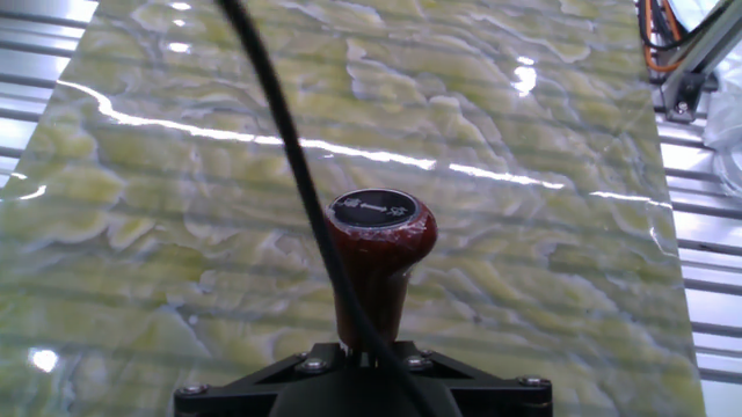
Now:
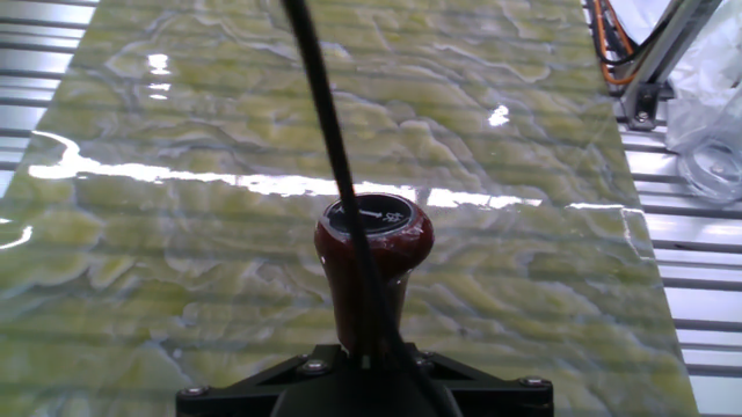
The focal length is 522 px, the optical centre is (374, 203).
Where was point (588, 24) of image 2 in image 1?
[634, 3]
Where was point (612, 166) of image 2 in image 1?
[645, 158]
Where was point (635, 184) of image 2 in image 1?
[667, 179]
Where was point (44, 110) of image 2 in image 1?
[68, 60]
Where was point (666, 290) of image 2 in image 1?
[686, 291]
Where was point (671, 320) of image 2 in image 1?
[689, 322]
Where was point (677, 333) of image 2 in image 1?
[694, 336]
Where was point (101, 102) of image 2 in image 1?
[125, 55]
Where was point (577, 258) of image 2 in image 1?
[600, 253]
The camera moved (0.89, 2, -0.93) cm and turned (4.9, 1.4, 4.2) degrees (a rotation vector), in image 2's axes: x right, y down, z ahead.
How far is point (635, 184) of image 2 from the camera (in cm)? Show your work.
Match in image 1: (667, 179)
Lens distortion: small
With the camera's turn undone = (667, 179) rotated by (-4.9, -1.4, -4.2) degrees = (649, 203)
Shift in y = 203 − 184 = 19 px
Pixels from centre = 203 − 203 = 0 px
Depth = (focal length × move down − pixels from centre × move ahead) / shift = (522 × 2 − 0 × (-0.93)) / 19 = (1044 − 0) / 19 = 1044 / 19 = 54.9 cm
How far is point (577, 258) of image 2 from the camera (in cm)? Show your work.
Match in image 1: (600, 253)
Lens distortion: small
With the camera's turn undone = (600, 253) rotated by (-4.9, -1.4, -4.2) degrees = (592, 281)
Shift in y = 281 − 258 = 23 px
Pixels from centre = 281 − 203 = 78 px
Depth = (focal length × move down − pixels from centre × move ahead) / shift = (522 × 2 − 78 × (-0.93)) / 23 = (1044 − (-72.54)) / 23 = 1116.54 / 23 = 48.5 cm
